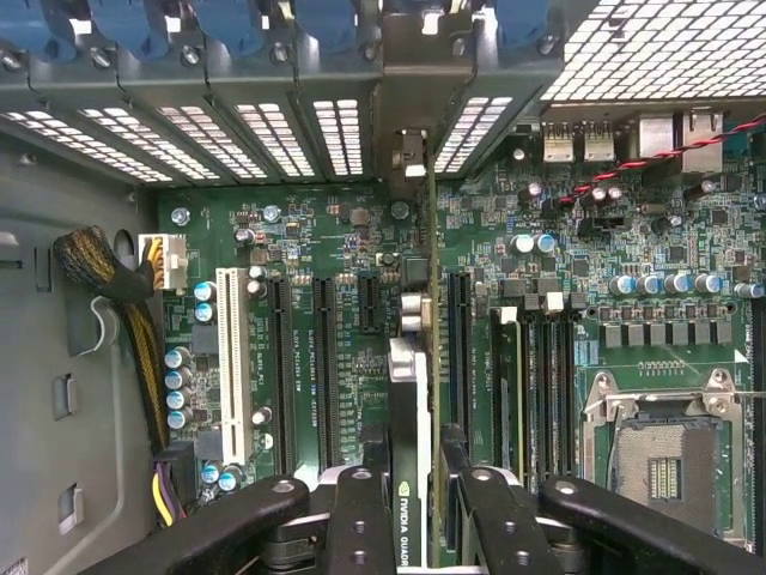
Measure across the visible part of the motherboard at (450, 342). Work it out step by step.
Actual size ~ 28.1 cm
Edges: (165, 335), (757, 351)
Apparent size = sqrt((757 - 165)**2 + (351 - 335)**2) = 592 px
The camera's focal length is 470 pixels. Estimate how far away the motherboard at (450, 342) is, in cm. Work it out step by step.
Distance from the camera = focal length * actual size / apparent size = 470 * 28.1 / 592 = 22.3 cm
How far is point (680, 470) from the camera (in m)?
0.221
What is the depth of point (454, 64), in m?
0.108
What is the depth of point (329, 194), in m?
0.219
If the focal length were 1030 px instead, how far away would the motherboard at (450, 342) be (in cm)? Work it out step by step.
Distance from the camera = focal length * actual size / apparent size = 1030 * 28.1 / 592 = 48.9 cm
